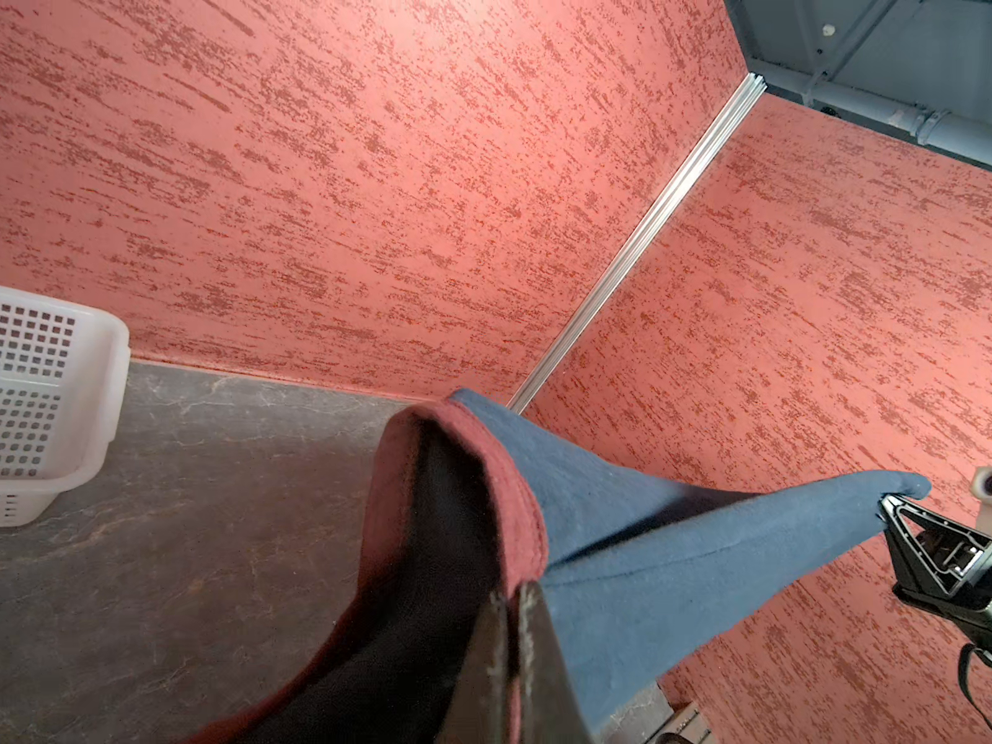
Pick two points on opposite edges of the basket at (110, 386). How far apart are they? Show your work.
Physical size ≈ 25.1 cm
Opposite edges: (25, 292), (25, 524)
Size in pixels = 524 − 292 = 232 px
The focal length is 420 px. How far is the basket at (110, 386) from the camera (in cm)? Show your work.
Distance from the camera = focal length × physical size / size in pixels = 420 × 25.1 / 232 = 45.4 cm
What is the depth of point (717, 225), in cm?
89.4
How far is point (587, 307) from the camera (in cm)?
107.7
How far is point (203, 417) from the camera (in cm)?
62.9
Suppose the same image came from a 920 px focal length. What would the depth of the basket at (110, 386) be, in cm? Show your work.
Distance from the camera = focal length × physical size / size in pixels = 920 × 25.1 / 232 = 99.5 cm
